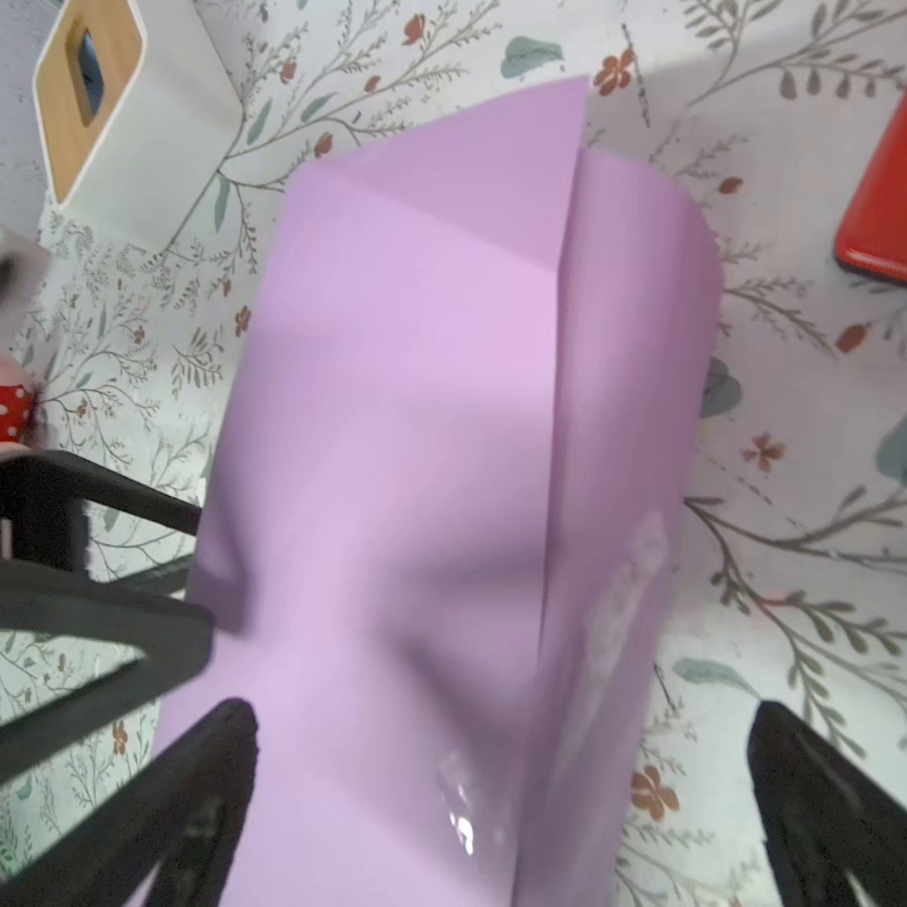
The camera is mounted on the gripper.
Q: What distance is the lilac wrapping paper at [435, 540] from the robot's fingertips? (in inches)
A: Approx. 1.5in
